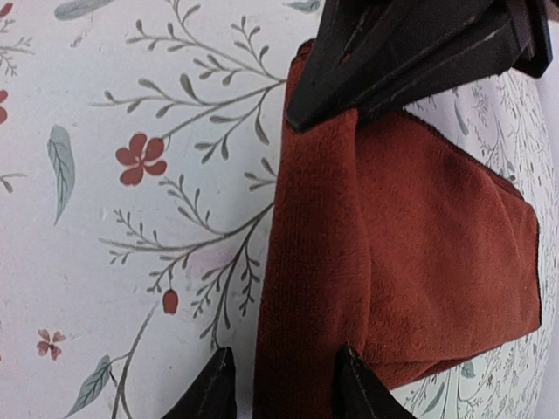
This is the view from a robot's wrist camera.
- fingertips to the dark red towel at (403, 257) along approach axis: 4.1 cm
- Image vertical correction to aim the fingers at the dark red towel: up
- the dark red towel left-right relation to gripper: right
